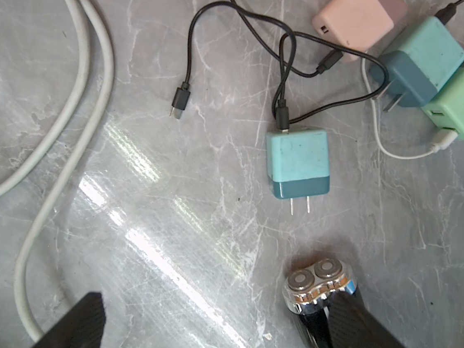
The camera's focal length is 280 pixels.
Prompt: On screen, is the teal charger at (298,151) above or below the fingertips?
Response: above

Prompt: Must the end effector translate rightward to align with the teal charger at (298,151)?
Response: yes

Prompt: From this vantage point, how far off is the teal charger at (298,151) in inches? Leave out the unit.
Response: 7.7

